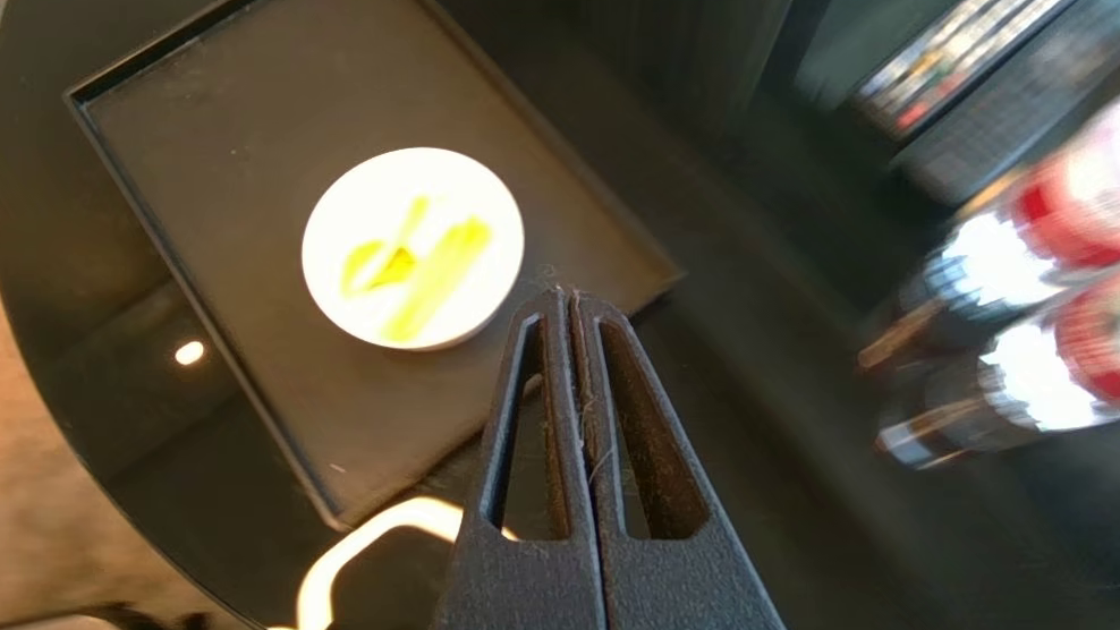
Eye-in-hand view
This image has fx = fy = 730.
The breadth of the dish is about 130 millimeters.
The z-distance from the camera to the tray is 499 millimeters.
